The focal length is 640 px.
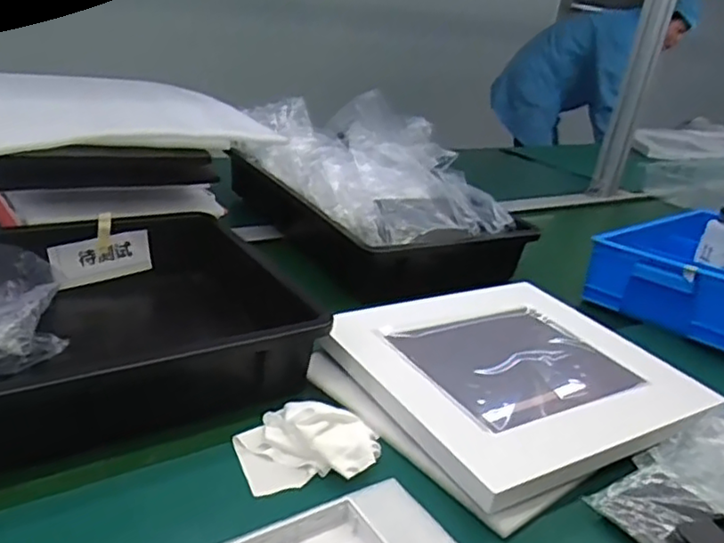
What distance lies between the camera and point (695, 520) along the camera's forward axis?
1.536 feet

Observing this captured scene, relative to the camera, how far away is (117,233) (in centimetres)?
67.2

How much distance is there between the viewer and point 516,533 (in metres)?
0.448

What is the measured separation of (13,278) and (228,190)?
491mm

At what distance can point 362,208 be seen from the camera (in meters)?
0.748

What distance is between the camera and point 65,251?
2.124 feet

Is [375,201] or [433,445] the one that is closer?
[433,445]

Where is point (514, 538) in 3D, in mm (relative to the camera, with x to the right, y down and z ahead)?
(104, 183, 445)

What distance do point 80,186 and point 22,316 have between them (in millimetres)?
280

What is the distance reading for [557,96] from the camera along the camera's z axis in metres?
2.375

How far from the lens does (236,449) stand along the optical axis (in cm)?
47.5

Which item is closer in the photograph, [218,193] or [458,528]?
[458,528]

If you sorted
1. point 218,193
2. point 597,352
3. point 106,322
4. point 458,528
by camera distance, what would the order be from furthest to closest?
point 218,193 > point 106,322 > point 597,352 > point 458,528

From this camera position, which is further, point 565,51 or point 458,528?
point 565,51

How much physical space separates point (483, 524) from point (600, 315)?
1.465ft

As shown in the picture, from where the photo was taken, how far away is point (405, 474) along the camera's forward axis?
1.577 ft

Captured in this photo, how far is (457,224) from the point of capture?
2.585 feet

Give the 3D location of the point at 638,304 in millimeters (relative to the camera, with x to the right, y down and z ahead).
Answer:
(324, 39, 769)

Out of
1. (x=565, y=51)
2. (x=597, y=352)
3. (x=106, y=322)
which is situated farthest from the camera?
(x=565, y=51)

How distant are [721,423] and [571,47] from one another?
198.2 cm

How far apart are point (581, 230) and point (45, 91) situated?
991 millimetres

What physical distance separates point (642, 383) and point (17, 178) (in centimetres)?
67.9

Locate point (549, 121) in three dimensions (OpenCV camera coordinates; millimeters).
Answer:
(685, -549, 2379)
